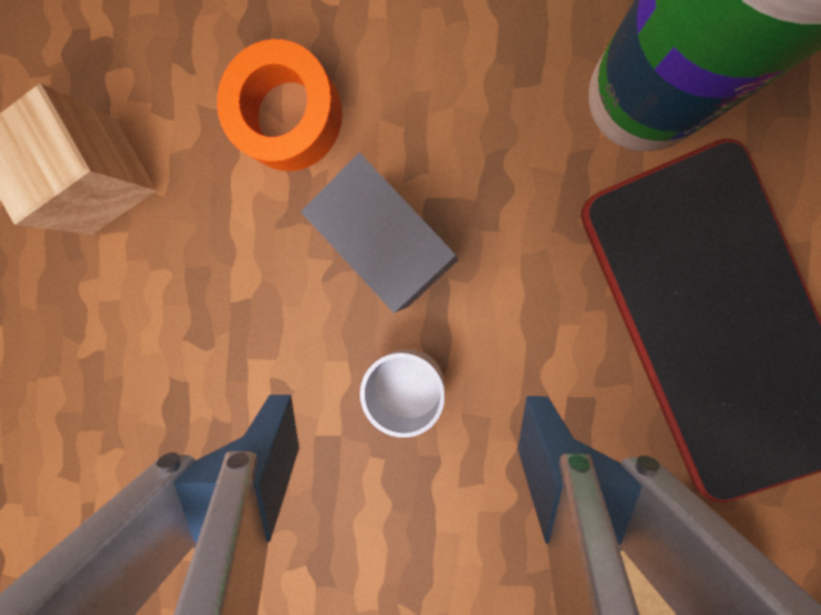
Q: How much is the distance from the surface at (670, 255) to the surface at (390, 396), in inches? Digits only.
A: 5.5
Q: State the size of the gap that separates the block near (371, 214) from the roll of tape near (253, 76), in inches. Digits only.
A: 1.0
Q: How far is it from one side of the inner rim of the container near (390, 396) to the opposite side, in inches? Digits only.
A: 1.3
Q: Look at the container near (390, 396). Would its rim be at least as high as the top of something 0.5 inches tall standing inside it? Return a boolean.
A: True
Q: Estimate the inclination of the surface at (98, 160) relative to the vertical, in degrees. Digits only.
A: 0
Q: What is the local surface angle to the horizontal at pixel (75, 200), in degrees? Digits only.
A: 90
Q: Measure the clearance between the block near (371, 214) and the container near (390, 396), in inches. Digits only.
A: 0.7
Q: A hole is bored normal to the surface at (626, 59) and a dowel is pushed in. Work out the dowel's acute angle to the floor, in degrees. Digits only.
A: 0
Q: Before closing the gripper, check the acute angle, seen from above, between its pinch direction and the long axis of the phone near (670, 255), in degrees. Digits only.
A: 66
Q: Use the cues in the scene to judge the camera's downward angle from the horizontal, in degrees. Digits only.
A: 82
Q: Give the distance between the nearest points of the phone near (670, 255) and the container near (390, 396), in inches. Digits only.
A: 3.3
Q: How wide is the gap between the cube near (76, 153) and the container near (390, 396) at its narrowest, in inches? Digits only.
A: 5.6
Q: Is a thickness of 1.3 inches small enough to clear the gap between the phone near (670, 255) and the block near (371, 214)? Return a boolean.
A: True
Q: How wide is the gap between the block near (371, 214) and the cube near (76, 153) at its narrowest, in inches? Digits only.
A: 3.7
